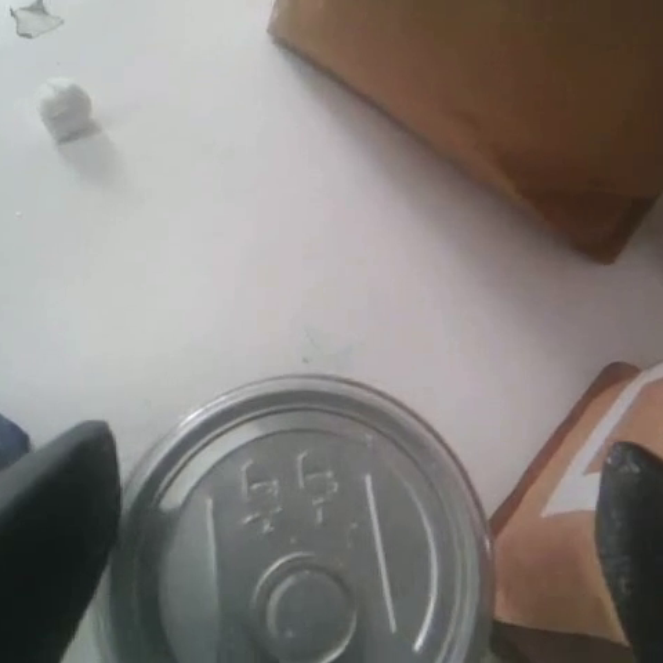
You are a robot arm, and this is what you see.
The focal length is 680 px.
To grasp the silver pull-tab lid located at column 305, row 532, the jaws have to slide left.
